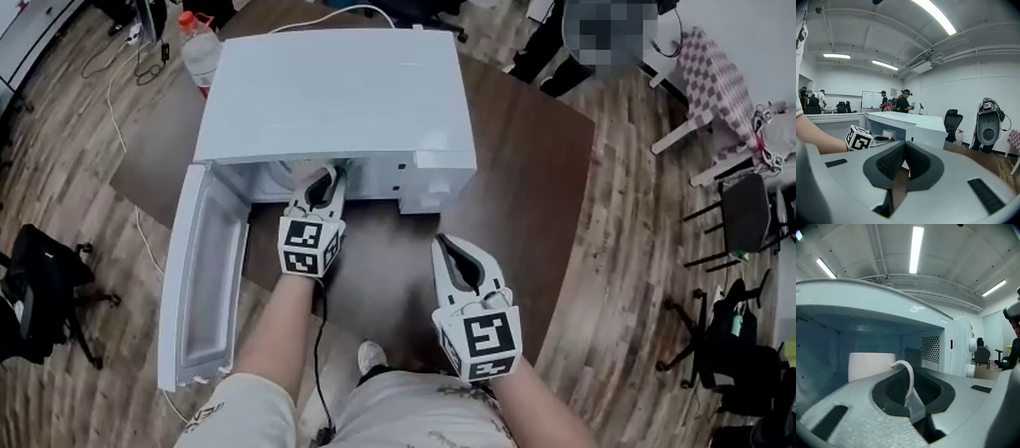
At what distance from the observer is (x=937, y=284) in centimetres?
226.3

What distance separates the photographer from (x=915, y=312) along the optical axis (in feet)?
0.318

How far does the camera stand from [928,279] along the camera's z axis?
2092 millimetres

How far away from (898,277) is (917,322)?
306.0 cm

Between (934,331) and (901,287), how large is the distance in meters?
3.021

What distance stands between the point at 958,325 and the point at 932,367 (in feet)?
0.416

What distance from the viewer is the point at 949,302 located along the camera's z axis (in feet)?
9.081

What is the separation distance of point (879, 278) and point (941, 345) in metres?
3.096

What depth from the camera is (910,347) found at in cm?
25.6

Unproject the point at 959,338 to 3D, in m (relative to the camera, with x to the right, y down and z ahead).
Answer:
(0.129, 0.006, 0.140)

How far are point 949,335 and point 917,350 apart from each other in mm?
113

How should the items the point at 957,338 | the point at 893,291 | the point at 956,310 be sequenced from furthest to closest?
the point at 956,310 → the point at 957,338 → the point at 893,291

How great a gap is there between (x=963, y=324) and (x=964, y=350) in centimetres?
6.8

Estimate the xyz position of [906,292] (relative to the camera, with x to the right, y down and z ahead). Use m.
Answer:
(-0.069, -1.679, 2.245)

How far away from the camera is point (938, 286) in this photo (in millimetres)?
2322

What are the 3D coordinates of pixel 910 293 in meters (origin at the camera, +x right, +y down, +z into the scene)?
(0.082, -1.614, 2.266)

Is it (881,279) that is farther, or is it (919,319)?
(881,279)

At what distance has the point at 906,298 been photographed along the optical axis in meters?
0.092

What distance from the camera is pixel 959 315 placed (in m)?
2.773

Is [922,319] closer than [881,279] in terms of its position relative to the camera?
Yes

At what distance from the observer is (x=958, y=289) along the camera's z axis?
2.216 m

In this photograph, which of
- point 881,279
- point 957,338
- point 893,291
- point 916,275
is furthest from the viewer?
point 881,279

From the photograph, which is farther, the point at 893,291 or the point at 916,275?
the point at 916,275
